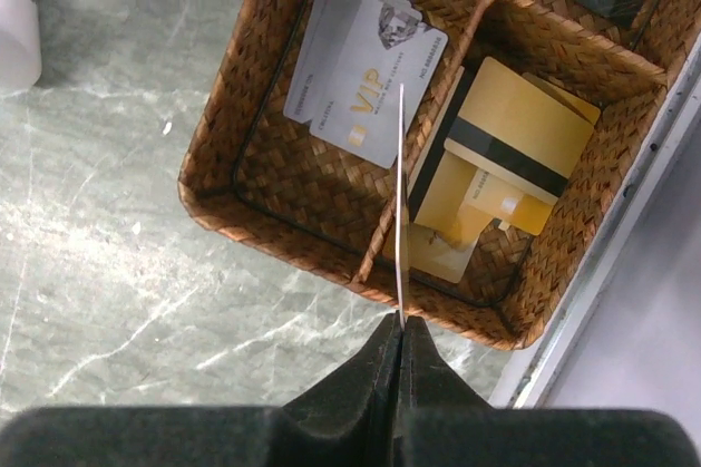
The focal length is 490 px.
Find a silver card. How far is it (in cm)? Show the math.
Pixel: (364, 67)
Edges: (337, 62), (420, 100)
Size in pixels = √((420 - 337)² + (100 - 62)²) = 91 px
Physical size ≈ 5.3 cm
Distance from the camera = focal length · physical size / size in pixels = 490 · 5.3 / 91 = 28.5 cm
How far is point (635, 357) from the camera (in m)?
0.297
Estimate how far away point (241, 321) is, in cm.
32.0
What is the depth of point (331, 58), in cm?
28.3
